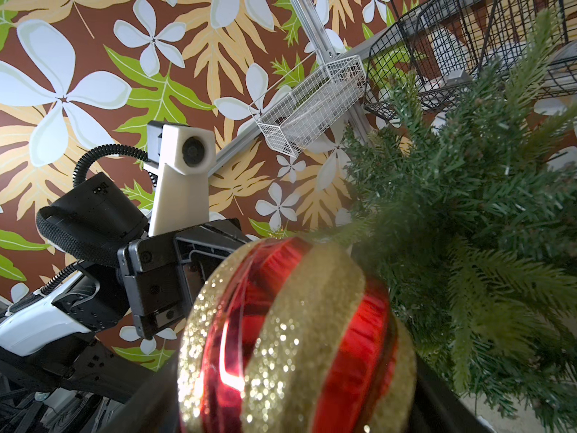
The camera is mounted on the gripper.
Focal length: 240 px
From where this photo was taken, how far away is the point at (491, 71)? Looks like 18 cm.
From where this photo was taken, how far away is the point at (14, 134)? Looks like 52 cm.
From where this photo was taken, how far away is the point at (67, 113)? Looks like 54 cm.
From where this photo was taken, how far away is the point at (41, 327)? Looks like 31 cm.
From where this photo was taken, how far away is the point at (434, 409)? Looks like 6 cm.
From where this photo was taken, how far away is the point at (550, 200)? Looks like 15 cm.
